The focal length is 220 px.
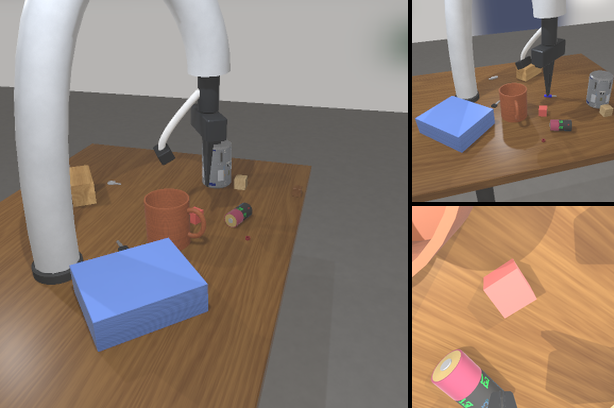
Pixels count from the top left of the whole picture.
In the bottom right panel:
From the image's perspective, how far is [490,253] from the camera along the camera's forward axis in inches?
6.19

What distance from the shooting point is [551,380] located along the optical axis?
0.219 metres

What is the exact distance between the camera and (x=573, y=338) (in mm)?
199

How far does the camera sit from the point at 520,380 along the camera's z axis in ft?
0.703

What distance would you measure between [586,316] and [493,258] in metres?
0.094

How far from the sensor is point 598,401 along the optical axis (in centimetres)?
24.0

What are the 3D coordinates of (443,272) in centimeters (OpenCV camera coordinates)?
(-5.1, -2.5, 15.9)

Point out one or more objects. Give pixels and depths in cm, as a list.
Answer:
- battery (464, 380): 16.8 cm
- cube (508, 288): 14.3 cm

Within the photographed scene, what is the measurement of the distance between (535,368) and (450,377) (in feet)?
0.271

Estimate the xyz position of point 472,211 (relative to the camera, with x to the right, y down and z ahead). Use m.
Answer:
(-0.026, -0.063, 0.144)

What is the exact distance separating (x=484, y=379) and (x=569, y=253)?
4.76 inches

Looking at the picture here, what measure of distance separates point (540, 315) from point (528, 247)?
0.186ft

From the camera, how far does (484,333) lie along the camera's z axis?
0.612 feet

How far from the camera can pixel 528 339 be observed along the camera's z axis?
194 mm

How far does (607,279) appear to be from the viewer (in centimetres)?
17.7
